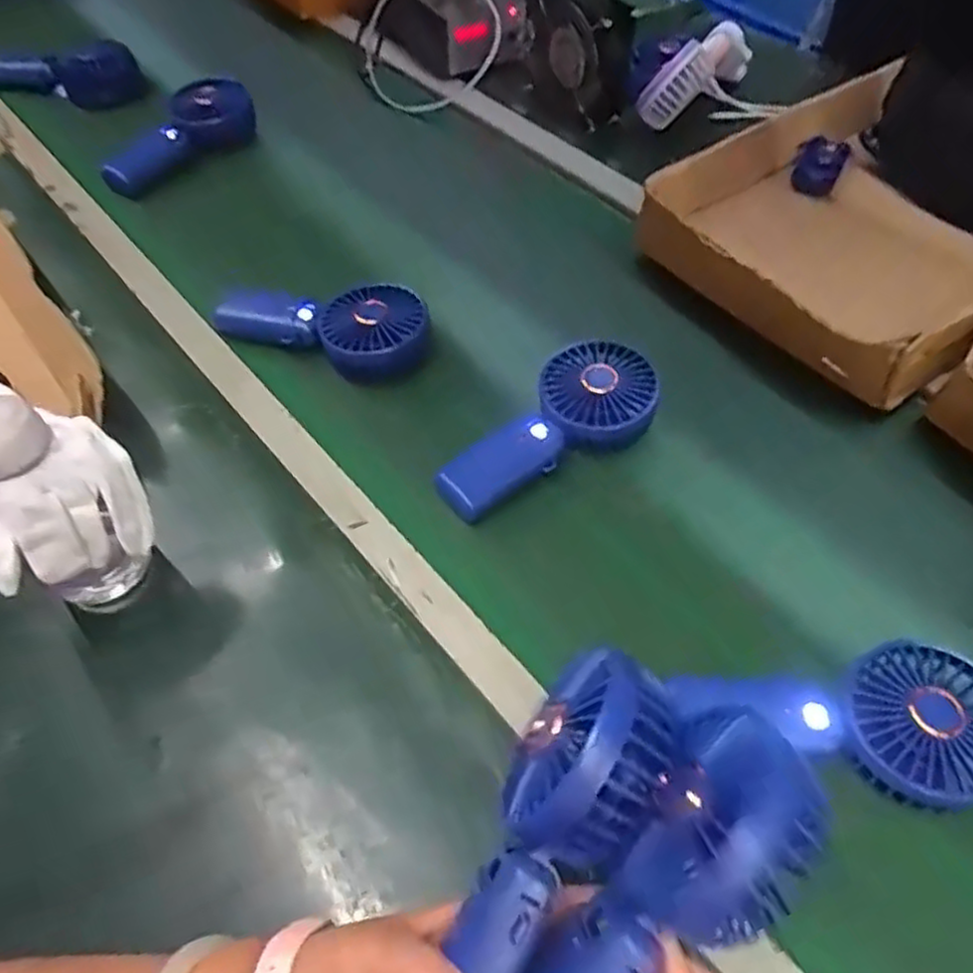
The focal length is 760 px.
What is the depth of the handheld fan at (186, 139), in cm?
78.9
